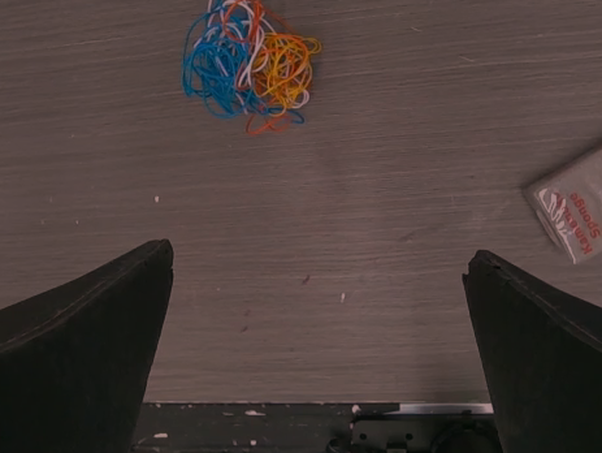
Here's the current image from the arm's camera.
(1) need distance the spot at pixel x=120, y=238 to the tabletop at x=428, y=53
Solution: 31.5cm
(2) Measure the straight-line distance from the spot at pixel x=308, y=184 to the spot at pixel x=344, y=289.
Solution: 9.6cm
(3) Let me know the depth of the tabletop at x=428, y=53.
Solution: 40.4cm
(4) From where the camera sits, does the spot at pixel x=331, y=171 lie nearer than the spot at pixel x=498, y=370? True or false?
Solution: False
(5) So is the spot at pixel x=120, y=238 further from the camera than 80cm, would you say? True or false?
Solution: False
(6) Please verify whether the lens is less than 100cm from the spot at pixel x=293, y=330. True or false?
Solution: True
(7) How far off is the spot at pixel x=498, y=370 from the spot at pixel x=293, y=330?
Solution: 34.5cm
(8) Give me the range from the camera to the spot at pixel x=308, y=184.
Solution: 43.6cm
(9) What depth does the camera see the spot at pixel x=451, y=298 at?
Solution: 43.1cm
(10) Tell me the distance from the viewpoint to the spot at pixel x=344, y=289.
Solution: 44.5cm
